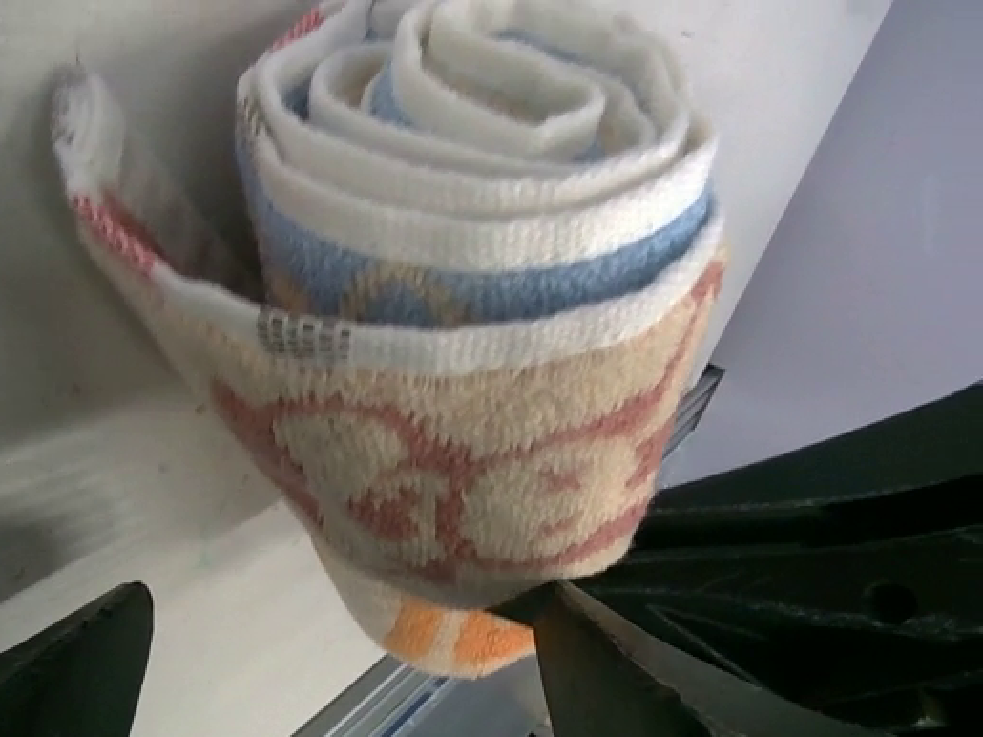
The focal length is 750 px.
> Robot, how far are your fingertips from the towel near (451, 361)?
6.6 centimeters
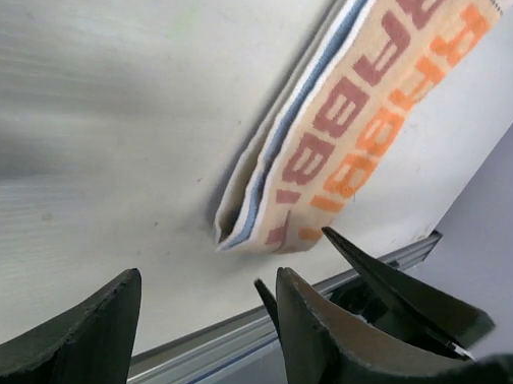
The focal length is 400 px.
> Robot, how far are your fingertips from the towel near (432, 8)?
22.6 centimeters
